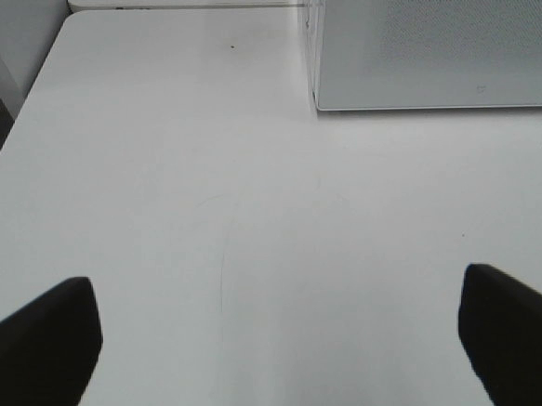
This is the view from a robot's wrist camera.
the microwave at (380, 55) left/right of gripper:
Right.
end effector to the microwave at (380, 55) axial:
0.380 m.
